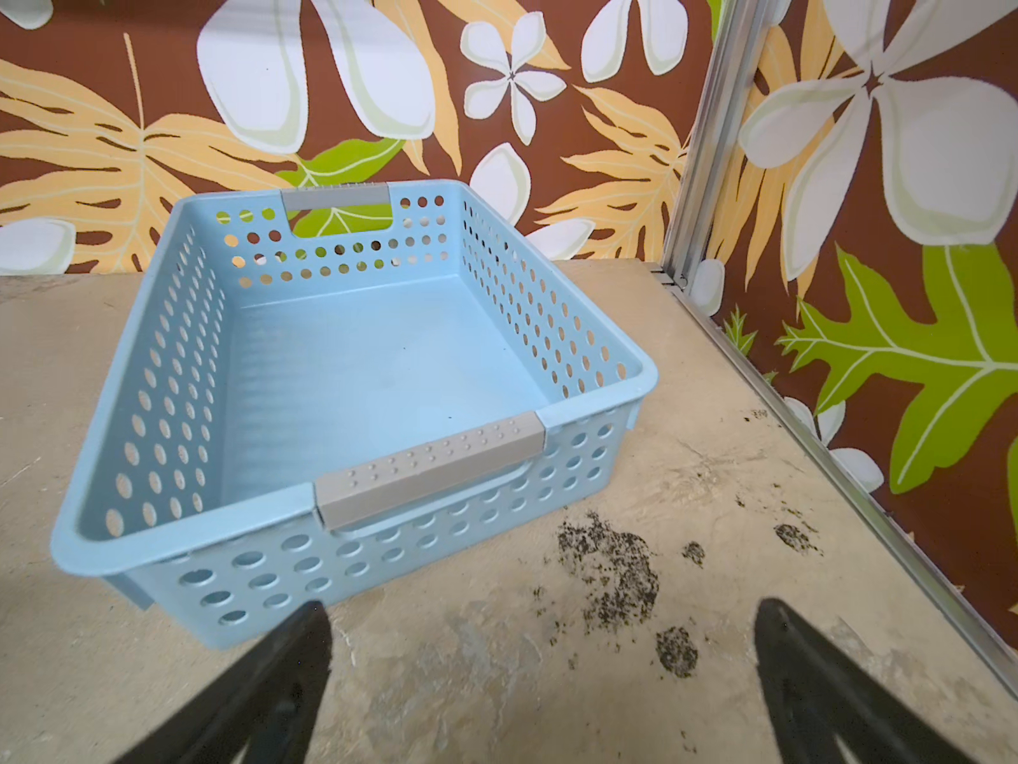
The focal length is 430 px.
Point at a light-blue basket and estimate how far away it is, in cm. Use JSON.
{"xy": [323, 361], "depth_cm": 30.5}
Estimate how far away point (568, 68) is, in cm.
40.3
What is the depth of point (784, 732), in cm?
8.4
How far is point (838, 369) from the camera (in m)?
0.34
